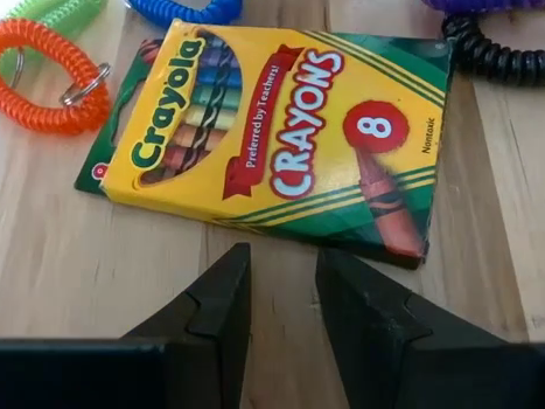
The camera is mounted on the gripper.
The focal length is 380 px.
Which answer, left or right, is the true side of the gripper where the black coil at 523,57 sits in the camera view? right
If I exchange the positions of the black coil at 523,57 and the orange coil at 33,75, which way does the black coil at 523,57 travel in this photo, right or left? left
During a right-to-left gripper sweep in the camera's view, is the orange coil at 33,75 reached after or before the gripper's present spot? after
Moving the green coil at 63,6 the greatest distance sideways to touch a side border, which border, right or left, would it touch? right
